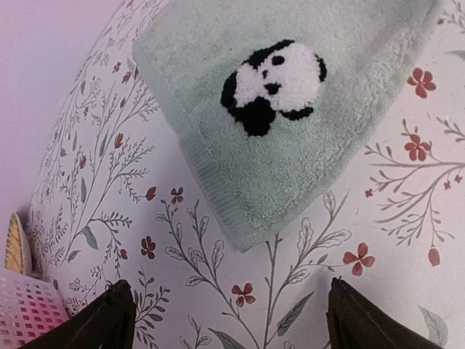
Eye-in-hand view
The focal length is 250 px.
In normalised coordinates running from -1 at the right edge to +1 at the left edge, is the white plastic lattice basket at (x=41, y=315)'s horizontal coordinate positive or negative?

positive

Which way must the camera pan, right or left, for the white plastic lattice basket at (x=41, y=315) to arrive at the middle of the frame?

left

